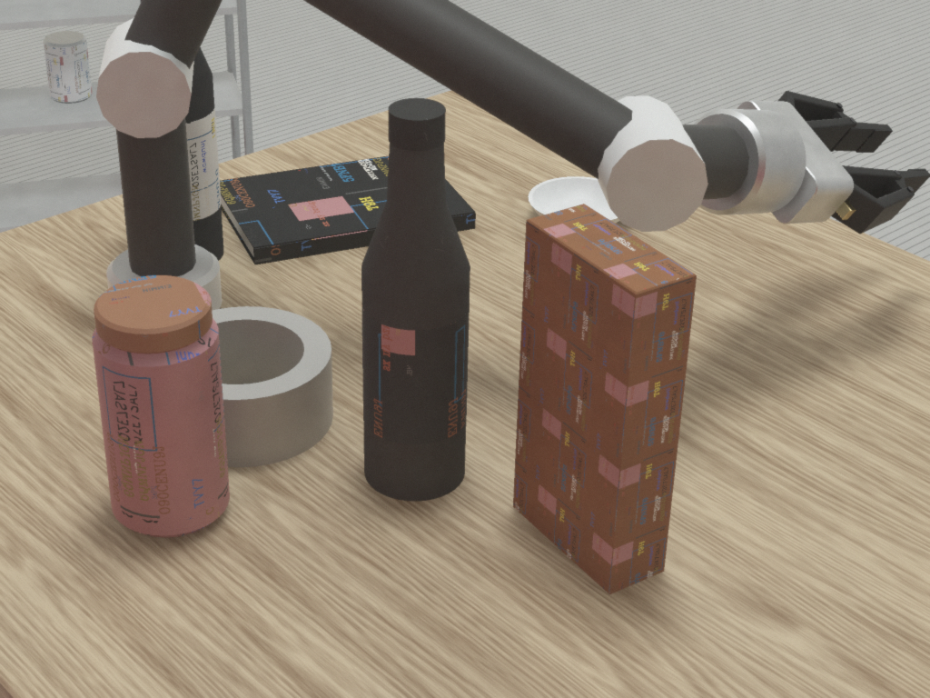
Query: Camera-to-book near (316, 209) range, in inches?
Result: 47.7 inches
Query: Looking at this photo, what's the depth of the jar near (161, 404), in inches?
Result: 32.9 inches
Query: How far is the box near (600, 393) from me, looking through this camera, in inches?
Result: 31.8 inches
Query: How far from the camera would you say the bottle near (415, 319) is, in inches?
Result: 33.8 inches
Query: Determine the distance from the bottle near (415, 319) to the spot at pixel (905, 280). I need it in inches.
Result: 18.3 inches
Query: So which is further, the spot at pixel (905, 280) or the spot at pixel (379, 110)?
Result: the spot at pixel (379, 110)
